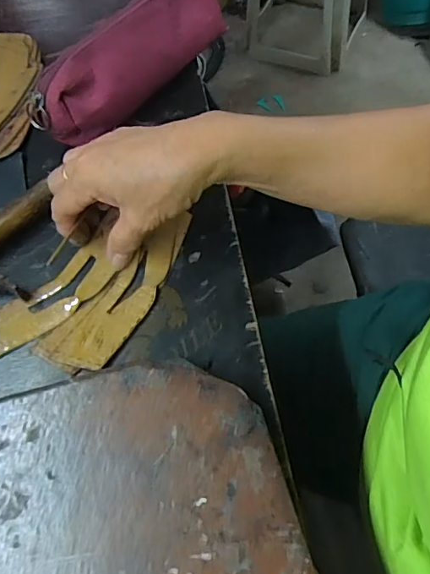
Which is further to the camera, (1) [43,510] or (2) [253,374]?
(2) [253,374]

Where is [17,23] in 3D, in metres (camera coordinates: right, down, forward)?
(-0.222, -0.296, 0.506)

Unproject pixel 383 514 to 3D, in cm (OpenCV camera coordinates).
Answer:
(10.8, 14.2, 32.3)

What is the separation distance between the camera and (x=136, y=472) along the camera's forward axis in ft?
0.946

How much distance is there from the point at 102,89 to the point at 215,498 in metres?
0.313

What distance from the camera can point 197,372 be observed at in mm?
308

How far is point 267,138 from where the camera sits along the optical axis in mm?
294

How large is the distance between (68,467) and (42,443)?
0.071 ft

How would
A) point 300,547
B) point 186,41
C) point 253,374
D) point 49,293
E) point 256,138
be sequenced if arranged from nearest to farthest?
point 300,547 < point 256,138 < point 253,374 < point 49,293 < point 186,41

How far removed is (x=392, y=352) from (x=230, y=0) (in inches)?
65.01

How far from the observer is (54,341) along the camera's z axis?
1.126ft

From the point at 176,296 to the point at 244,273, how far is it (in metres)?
0.052

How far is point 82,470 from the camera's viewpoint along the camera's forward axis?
292 millimetres

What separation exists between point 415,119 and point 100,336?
10.62 inches

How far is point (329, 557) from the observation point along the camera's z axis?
0.846 metres

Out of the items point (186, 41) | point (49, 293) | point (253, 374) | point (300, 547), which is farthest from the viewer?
point (186, 41)

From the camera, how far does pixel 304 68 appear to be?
142.8 cm

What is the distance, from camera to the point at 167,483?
0.285 m

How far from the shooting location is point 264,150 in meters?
0.294

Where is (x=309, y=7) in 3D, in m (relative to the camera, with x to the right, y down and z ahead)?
(0.337, -1.000, 1.544)

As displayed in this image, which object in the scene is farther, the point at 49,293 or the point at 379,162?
the point at 49,293

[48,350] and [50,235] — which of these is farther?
[50,235]

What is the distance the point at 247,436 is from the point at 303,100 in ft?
4.361
